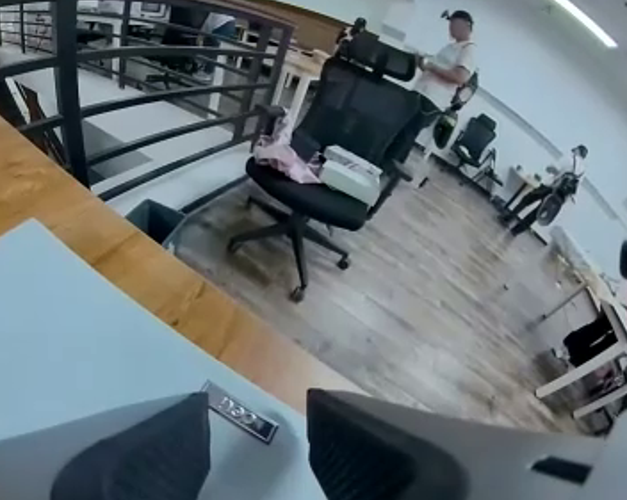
Input: Find a small badge and give the pixel.
Output: (241,417)
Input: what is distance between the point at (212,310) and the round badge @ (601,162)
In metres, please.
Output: not in this picture
Input: What's the depth to the point at (111,232) (metres)?
Output: about 0.19 metres
